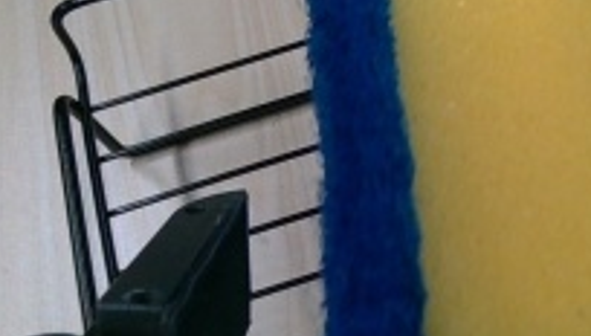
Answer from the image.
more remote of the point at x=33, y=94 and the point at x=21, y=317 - The point at x=33, y=94.
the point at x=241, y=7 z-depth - 9.7 inches.
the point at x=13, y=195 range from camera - 9.2 inches.
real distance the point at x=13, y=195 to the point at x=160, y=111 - 2.3 inches.
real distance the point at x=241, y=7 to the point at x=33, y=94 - 3.3 inches.
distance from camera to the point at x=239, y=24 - 9.6 inches.
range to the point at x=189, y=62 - 9.5 inches.
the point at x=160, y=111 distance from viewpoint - 9.3 inches.
